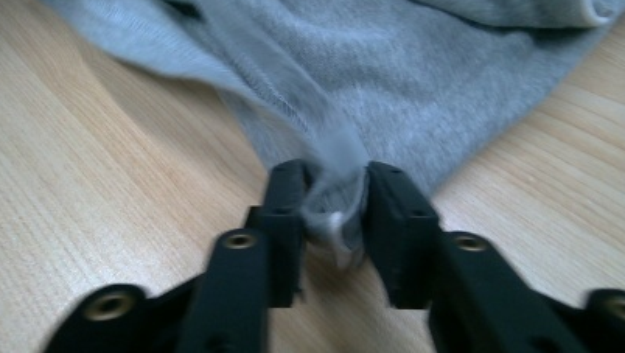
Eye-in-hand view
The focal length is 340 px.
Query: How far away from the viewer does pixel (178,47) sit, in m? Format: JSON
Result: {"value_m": 0.136}
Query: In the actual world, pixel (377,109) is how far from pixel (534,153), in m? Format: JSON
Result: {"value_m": 0.063}
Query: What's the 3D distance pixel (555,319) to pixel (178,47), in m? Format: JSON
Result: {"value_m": 0.145}
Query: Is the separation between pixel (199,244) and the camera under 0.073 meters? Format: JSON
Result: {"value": false}
